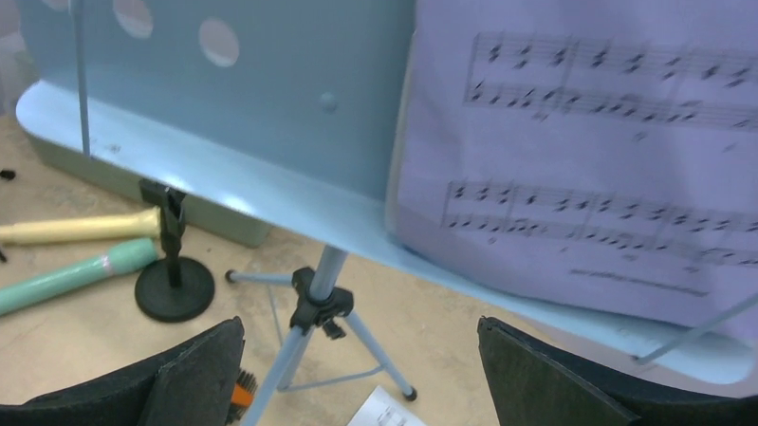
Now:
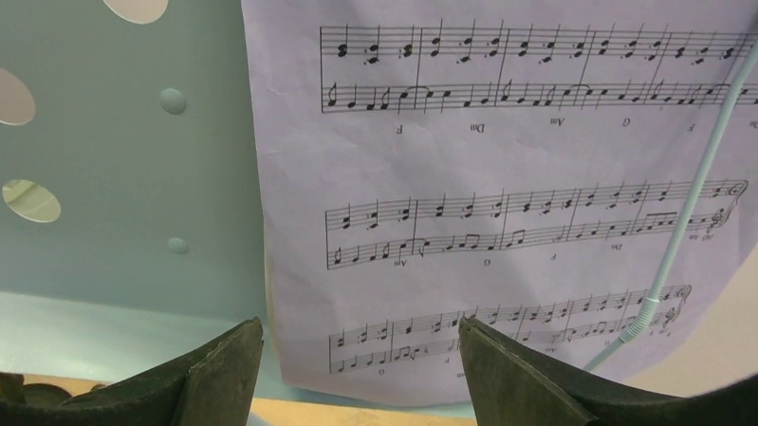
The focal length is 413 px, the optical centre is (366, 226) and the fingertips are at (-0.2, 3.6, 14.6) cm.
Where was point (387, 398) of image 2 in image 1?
[488, 275]
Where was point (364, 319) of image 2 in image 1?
[489, 172]
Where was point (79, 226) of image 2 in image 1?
[251, 72]
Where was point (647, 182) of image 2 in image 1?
out of view
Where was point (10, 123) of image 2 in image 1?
out of view
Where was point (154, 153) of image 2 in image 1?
out of view
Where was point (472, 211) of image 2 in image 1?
[640, 64]
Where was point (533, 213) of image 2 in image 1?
[718, 82]
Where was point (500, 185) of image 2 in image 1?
[687, 33]
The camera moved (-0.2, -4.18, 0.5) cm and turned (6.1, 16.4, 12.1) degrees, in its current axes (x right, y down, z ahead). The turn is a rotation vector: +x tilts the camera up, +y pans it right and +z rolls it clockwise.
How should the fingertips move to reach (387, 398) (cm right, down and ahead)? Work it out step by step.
Same point in image 1: (488, 275)
Lens distortion: small
Corrected for the turn = (488, 275) rotated by (-6.1, -16.4, -12.1) degrees = (380, 303)
Shift in y = 303 − 398 = -95 px
Pixels from centre = 303 − 226 = 77 px
Depth = (focal length × move down − pixels from centre × move ahead) ÷ shift = (413 × (-4.18) − 77 × 0.5) ÷ (-95) = (-1726.34 − 38.5) ÷ (-95) = -1764.84 ÷ (-95) = 18.6 cm
Right of the camera = (x − centre x) × depth ÷ focal length = (387 − 366) × 18.6 ÷ 413 = 0.9 cm
Down from the camera = (y − centre y) × depth ÷ focal length = (398 − 226) × 18.6 ÷ 413 = 7.7 cm
From the fingertips = (right, down, depth) − fingertips = (0.9, 7.7, 18.6) − (-0.2, 3.6, 14.6) = (1.1, 4.1, 4.0) cm
Would closing now pinch that exact spot? no
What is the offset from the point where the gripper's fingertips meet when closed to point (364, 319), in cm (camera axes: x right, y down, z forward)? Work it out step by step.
Same point in image 1: (489, 172)
Lens distortion: small
Corrected for the turn = (489, 172) rotated by (-6.1, -16.4, -12.1) degrees = (359, 206)
Shift in y = 206 − 319 = -113 px
Pixels from centre = 206 − 226 = -20 px
Depth = (focal length × move down − pixels from centre × move ahead) ÷ shift = (413 × (-4.18) − (-20) × 0.5) ÷ (-113) = (-1726.34 − (-10)) ÷ (-113) = -1716.34 ÷ (-113) = 15.2 cm
Right of the camera = (x − centre x) × depth ÷ focal length = (364 − 366) × 15.2 ÷ 413 = -0.1 cm
Down from the camera = (y − centre y) × depth ÷ focal length = (319 − 226) × 15.2 ÷ 413 = 3.4 cm
From the fingertips = (right, down, depth) − fingertips = (-0.1, 3.4, 15.2) − (-0.2, 3.6, 14.6) = (0.1, -0.2, 0.6) cm
Would closing now pinch that exact spot? maybe
